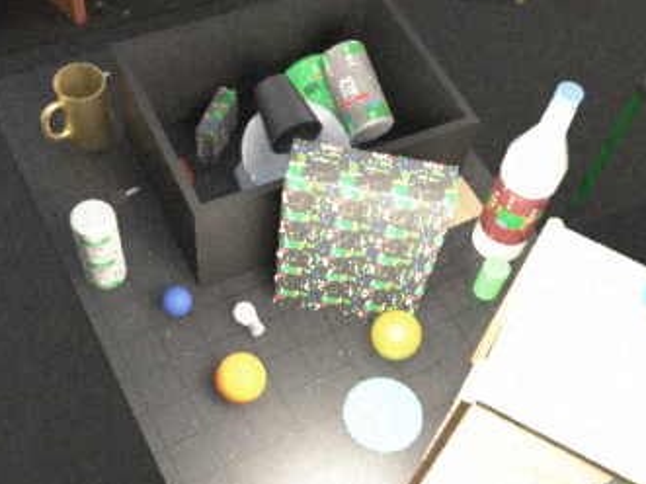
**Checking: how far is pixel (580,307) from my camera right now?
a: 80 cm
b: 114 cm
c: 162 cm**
a

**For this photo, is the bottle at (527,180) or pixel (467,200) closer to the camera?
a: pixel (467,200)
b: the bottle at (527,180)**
b

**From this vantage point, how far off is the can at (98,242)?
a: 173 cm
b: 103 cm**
b

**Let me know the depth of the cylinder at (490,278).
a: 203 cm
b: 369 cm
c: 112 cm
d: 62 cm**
c

